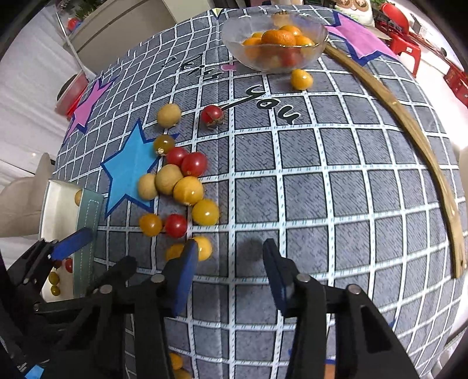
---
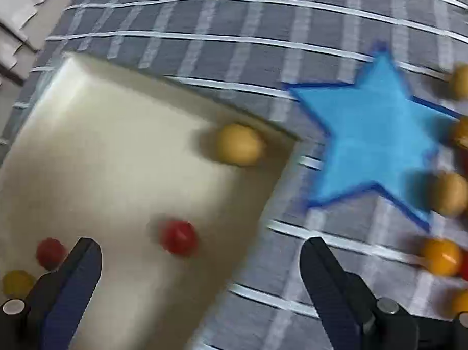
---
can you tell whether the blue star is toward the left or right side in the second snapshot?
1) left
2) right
2) right
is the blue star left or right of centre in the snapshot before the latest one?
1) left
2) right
1) left
